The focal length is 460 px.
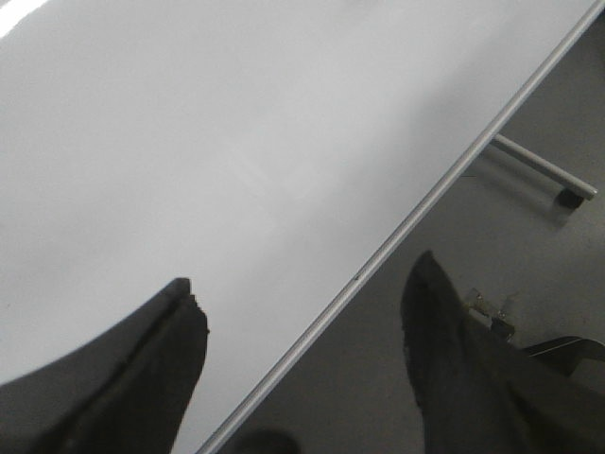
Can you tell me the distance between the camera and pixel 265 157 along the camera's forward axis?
369 mm

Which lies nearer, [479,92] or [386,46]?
[386,46]

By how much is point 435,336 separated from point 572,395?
2.9 centimetres

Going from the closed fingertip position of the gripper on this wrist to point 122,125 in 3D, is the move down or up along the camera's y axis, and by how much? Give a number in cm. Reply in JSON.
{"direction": "up", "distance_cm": 8.7}

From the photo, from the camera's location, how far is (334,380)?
0.954 m

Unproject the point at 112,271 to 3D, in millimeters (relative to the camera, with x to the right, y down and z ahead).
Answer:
(-134, 45, 331)

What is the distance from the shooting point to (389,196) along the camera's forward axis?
17.61 inches

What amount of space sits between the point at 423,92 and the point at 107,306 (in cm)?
32.6

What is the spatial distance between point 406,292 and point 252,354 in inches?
12.37

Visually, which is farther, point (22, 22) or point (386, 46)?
point (386, 46)

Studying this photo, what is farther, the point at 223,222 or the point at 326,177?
the point at 326,177

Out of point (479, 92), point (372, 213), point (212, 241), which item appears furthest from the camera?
point (479, 92)

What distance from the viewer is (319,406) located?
0.934 meters

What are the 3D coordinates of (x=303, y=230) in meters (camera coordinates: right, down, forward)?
(0.001, 0.019, 0.400)

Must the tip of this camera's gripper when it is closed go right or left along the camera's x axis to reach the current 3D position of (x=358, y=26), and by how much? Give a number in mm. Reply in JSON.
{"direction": "right", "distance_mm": 45}

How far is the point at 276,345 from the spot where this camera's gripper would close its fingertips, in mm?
308

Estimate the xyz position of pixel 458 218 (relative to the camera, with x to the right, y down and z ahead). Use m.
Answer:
(0.359, 0.025, 1.084)

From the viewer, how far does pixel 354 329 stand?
99.6 cm

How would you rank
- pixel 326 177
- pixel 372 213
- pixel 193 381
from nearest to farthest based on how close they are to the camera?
1. pixel 193 381
2. pixel 326 177
3. pixel 372 213

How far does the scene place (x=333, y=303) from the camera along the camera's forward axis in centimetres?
43.6

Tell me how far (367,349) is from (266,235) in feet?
2.203

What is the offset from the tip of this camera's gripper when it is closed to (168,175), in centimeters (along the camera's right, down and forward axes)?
(-9.6, -5.6, 21.7)

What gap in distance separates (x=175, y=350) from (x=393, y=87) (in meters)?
0.365

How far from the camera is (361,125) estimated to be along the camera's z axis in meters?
0.406

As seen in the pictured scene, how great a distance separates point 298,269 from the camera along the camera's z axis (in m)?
0.406

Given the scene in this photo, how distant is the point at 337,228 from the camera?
41.9cm

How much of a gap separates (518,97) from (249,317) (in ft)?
1.219
